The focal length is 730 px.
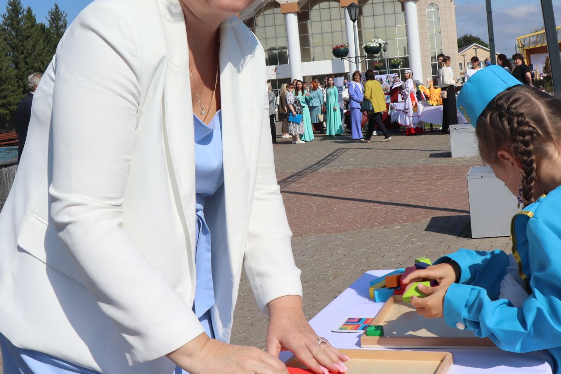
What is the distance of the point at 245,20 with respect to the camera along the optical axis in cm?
199

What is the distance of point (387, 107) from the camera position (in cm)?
2230

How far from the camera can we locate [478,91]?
92.5 inches

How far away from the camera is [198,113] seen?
172cm

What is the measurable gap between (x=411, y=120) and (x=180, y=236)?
1994 cm

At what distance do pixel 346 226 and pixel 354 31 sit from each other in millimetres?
22135

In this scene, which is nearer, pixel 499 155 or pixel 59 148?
pixel 59 148

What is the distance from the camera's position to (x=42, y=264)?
4.98ft

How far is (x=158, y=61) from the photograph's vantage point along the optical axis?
148 cm

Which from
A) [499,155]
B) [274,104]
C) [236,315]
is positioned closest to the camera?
[499,155]

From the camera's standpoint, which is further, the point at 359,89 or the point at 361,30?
the point at 361,30

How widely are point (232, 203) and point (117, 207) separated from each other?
0.35m

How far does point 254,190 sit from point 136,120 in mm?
482

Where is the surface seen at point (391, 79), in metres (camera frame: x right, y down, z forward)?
(3.47, -3.38, 22.81)

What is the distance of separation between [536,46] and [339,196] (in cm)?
3388

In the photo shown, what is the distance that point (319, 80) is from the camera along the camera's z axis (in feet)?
188

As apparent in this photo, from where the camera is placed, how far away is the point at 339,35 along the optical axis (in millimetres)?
55612

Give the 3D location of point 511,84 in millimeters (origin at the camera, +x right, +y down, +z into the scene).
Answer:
(743, -330, 2337)

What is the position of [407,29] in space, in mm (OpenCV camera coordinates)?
(9297, -11521, 53172)

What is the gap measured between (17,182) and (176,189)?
38 cm

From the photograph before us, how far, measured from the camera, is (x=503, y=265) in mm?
2147

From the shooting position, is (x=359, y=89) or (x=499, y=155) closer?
(x=499, y=155)

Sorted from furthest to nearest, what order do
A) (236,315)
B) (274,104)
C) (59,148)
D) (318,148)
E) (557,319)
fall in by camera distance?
1. (274,104)
2. (318,148)
3. (236,315)
4. (557,319)
5. (59,148)
